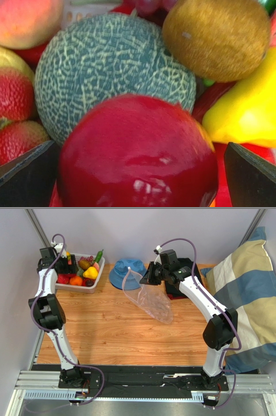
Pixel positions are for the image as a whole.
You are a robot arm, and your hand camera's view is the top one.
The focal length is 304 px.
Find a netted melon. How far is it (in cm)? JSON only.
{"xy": [110, 65], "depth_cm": 18.1}
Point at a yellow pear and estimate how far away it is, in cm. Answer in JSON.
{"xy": [275, 100], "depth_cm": 18.9}
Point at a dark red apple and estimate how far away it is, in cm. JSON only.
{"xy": [138, 174], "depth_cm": 11.3}
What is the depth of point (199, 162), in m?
0.124
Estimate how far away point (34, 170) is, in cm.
11.7
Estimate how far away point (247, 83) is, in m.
0.202
